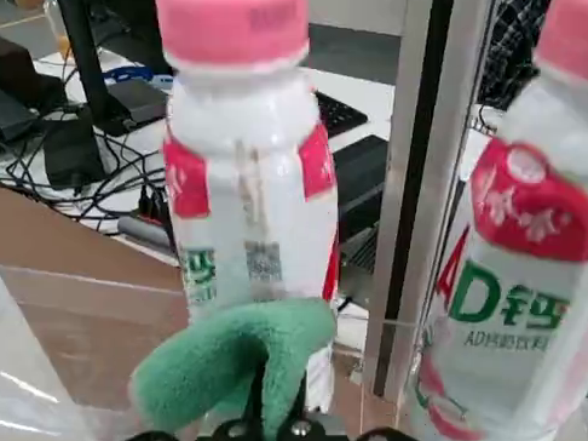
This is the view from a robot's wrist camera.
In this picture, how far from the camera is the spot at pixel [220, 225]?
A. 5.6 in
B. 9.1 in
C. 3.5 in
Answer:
A. 5.6 in
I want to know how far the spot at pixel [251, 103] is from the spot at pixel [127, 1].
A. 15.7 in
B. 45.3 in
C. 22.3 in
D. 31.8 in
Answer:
D. 31.8 in
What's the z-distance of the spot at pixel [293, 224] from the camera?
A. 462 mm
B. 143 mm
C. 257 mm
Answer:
B. 143 mm
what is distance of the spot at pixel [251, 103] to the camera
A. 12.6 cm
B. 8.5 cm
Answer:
A. 12.6 cm
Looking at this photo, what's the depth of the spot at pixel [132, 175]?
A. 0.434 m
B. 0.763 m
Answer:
B. 0.763 m
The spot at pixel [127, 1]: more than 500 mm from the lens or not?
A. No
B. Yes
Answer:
B. Yes
